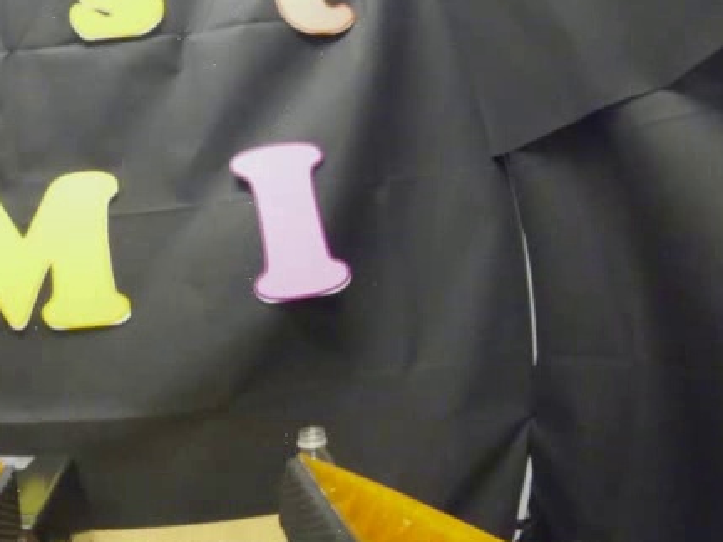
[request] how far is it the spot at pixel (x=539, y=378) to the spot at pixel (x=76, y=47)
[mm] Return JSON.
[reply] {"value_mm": 1080}
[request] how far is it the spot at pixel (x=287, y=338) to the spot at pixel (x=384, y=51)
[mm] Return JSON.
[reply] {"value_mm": 622}
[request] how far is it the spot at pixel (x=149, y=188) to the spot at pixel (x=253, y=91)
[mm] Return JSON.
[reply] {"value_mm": 272}
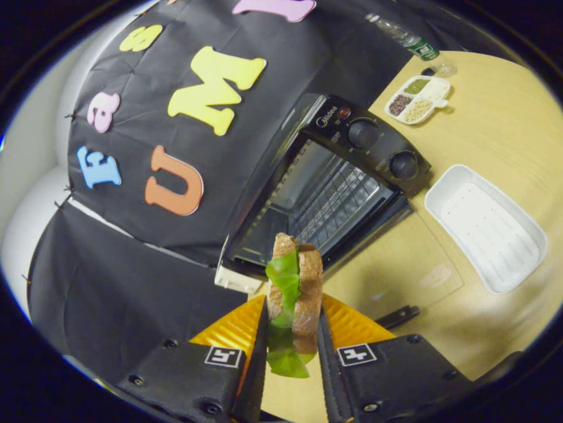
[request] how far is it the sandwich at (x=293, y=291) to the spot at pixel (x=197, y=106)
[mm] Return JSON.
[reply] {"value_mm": 724}
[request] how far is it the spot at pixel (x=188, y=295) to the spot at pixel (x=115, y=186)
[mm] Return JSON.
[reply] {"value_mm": 762}
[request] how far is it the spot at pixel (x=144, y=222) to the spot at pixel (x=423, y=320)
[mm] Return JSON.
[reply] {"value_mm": 1066}
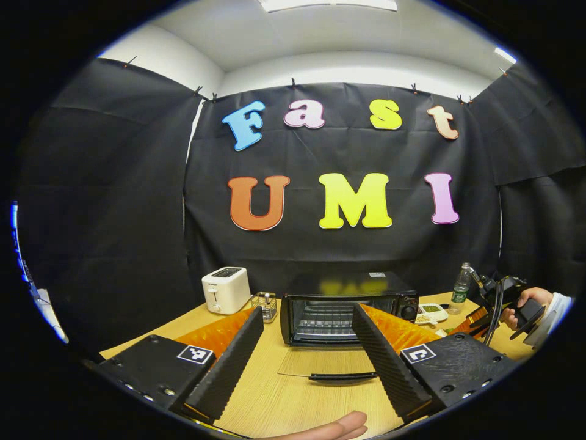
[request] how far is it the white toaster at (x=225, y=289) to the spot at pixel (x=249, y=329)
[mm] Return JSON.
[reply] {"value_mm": 535}
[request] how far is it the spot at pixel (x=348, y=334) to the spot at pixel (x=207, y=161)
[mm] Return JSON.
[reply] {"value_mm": 1041}
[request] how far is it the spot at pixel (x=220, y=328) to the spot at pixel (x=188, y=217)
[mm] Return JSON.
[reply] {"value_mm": 959}
